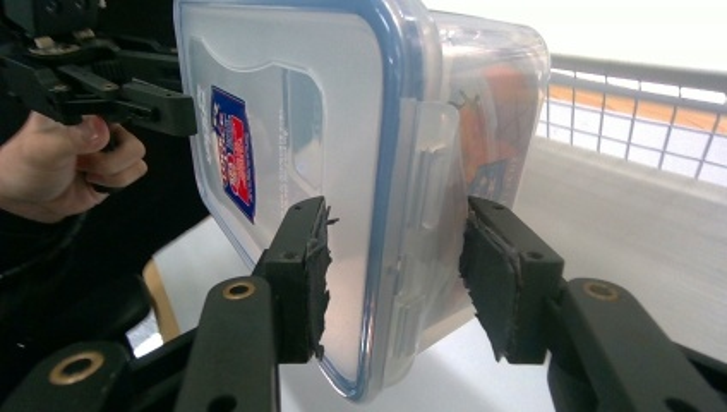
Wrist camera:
At what distance from the camera does pixel column 158, row 114 appear?
A. 203mm
B. 128mm
A
At what distance from the camera does pixel column 402, row 387 appear?
A. 609mm
B. 285mm
C. 133mm
D. 1301mm
B
At what distance from the camera does pixel column 156, row 284 appear?
A. 308mm
B. 201mm
C. 471mm
D. 721mm
C
At what distance from the camera does pixel column 510, row 387 appear?
A. 259mm
B. 418mm
A
At what distance from the camera does pixel column 98, row 337 appear?
A. 1520mm
B. 970mm
C. 395mm
D. 619mm
C
At what distance from the camera does pixel column 508, row 392 appear?
A. 257mm
B. 377mm
C. 553mm
D. 176mm
A
How far into the scene is pixel column 492, row 327, counting from the camera?
A. 81mm
B. 172mm
C. 38mm
A
